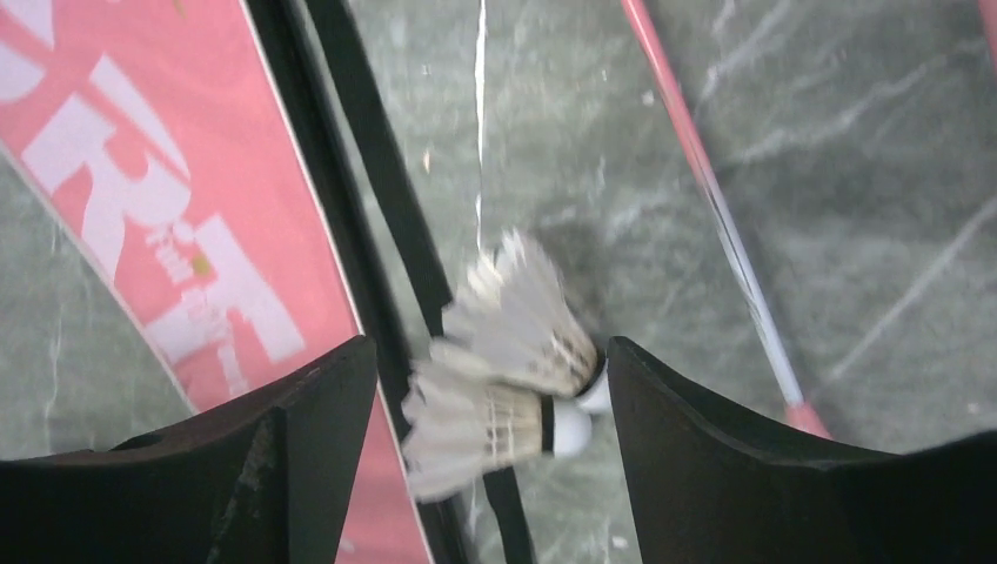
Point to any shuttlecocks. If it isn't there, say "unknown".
(517,341)

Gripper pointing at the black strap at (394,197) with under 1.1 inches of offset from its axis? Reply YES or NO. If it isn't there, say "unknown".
NO.

